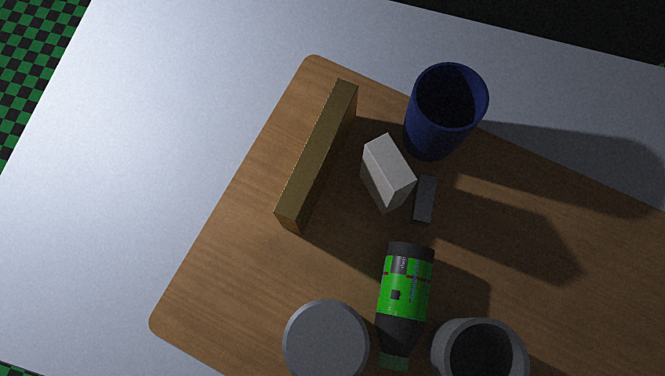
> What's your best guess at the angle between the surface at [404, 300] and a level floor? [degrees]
5 degrees
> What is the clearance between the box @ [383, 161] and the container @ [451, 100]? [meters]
0.034 m
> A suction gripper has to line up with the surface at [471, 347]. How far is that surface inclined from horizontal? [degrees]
0 degrees
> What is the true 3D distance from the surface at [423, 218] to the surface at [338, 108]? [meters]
0.152 m
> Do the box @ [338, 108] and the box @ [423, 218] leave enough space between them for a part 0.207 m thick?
No
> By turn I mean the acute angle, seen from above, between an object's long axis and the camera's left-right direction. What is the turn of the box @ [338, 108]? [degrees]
66 degrees
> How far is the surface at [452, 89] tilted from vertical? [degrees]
2 degrees
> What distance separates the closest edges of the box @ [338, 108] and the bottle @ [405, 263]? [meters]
0.092 m
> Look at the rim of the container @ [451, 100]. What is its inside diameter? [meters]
0.068 m
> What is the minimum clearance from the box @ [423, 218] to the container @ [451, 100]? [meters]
0.021 m
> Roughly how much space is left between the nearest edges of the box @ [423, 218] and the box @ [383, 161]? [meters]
0.011 m
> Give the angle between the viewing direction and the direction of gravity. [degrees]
15 degrees
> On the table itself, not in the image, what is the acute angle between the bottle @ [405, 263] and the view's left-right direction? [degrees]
78 degrees
